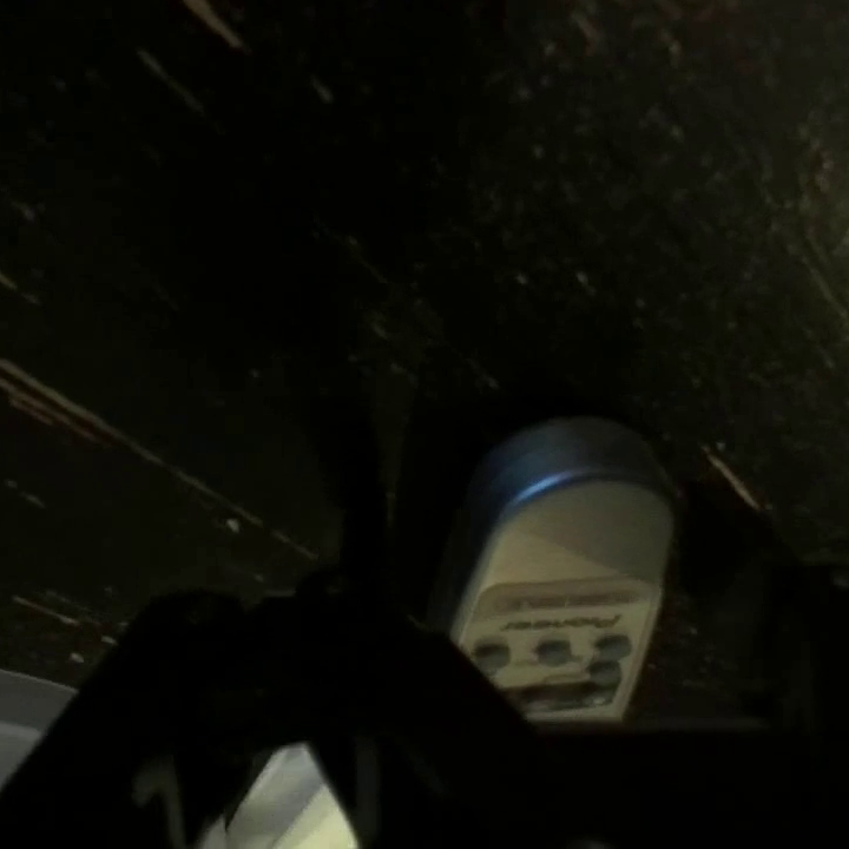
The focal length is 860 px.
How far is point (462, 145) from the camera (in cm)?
12.5
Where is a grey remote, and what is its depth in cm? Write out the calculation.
Position in the image: (565, 554)
Endpoints: (452, 531), (663, 598)
Size in pixels = √((663 − 452)² + (598 − 531)²) = 221 px
True size ≈ 4.1 cm
Distance from the camera = focal length × true size ÷ size in pixels = 860 × 4.1 ÷ 221 = 16.0 cm
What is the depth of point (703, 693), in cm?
22.8
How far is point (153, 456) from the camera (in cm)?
15.3
